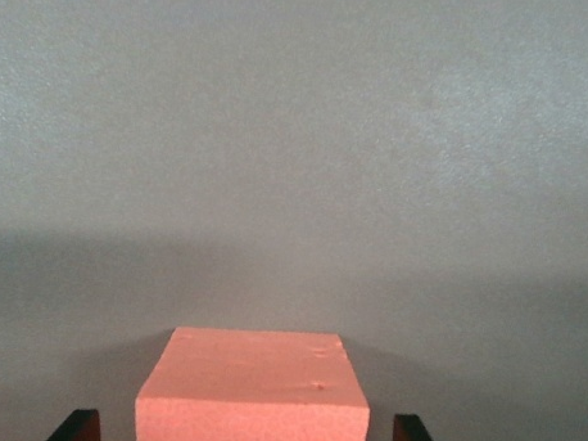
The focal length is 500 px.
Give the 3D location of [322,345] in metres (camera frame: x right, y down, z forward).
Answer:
(0.010, 0.042, 0.167)

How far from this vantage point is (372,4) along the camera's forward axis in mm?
173

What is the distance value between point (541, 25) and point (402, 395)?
13.8 cm

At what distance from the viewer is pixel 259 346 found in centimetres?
16.3

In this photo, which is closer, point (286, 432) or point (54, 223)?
point (286, 432)

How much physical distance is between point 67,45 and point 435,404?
0.182 meters

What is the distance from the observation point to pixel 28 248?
173 millimetres

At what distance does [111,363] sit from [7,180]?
0.074 m

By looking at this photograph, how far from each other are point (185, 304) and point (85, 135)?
0.224 feet

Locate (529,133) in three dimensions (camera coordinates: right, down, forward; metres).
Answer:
(0.082, -0.030, 0.177)

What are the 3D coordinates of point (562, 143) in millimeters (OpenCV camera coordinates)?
(94, -27, 178)

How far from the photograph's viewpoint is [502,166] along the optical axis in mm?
178

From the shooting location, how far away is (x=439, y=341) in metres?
0.180

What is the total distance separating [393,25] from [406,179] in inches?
2.05

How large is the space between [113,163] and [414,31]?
0.370 ft

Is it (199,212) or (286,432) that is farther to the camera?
(199,212)

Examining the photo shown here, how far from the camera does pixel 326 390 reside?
13.1 cm

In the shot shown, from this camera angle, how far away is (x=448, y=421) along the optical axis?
0.182m

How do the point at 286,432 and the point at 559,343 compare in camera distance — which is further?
the point at 559,343

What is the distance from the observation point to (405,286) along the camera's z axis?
0.178m

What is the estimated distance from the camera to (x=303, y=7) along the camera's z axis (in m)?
0.172
